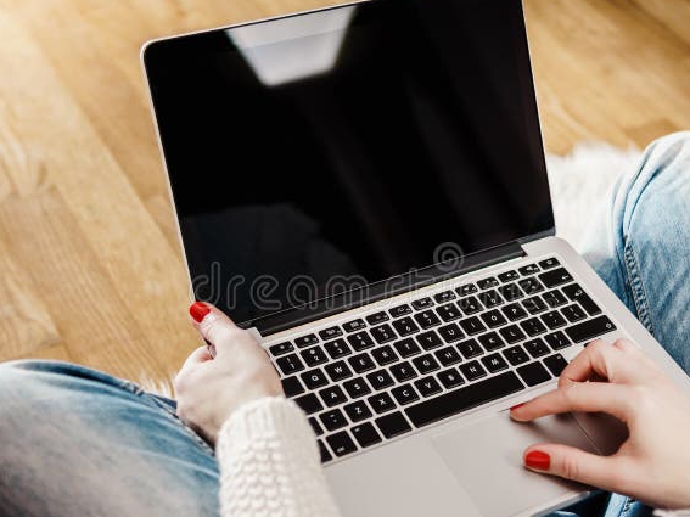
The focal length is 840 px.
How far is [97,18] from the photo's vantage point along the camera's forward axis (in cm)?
190

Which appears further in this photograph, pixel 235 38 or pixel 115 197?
pixel 115 197

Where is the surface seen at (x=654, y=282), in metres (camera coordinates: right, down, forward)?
(0.33, 0.03, 0.88)

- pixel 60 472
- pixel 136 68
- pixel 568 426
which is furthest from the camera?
pixel 136 68

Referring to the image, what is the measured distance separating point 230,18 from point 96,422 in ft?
4.65

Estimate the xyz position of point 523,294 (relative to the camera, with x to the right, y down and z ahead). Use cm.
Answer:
(18, 4, 85)

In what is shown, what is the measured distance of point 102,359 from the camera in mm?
1303

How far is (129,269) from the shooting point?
1419 mm

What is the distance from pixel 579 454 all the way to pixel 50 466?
408 mm

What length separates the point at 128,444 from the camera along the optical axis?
0.64 metres

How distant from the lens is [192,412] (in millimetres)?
739

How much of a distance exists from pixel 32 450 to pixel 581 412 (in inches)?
18.0

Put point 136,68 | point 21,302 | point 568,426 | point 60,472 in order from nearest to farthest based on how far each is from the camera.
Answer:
point 60,472 < point 568,426 < point 21,302 < point 136,68

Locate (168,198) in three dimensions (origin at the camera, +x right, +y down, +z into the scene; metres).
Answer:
(-0.31, -0.11, 1.51)

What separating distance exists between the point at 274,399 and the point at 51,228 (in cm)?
96

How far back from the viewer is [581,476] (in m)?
0.67

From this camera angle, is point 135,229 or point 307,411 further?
point 135,229

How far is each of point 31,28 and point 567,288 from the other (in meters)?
1.47

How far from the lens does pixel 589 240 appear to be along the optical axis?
1006 millimetres

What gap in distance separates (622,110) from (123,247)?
1035 millimetres

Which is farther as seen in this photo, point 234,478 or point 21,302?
point 21,302

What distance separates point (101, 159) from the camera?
62.4 inches

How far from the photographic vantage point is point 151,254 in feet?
4.72
